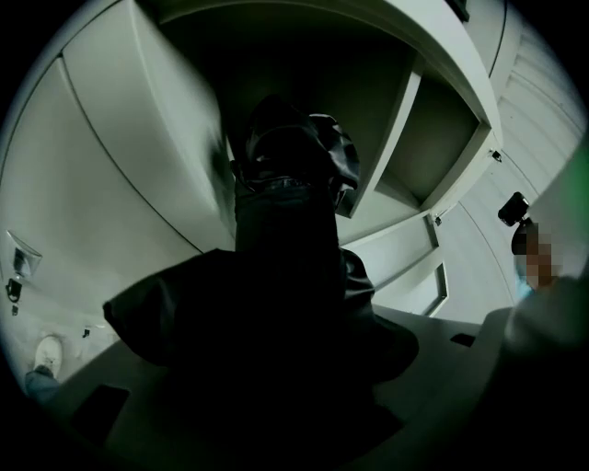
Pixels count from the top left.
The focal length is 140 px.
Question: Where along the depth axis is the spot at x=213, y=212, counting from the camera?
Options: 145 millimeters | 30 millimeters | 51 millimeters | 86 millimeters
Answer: 86 millimeters

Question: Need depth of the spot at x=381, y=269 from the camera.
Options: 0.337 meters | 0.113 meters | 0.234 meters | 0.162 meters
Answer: 0.234 meters

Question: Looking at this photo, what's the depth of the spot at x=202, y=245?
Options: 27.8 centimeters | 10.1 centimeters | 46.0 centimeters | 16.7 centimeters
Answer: 10.1 centimeters

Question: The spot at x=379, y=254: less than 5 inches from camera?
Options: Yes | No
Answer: No

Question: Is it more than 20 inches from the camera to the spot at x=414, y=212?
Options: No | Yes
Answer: No

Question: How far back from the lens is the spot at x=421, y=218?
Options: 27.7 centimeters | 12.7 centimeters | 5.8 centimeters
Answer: 27.7 centimeters

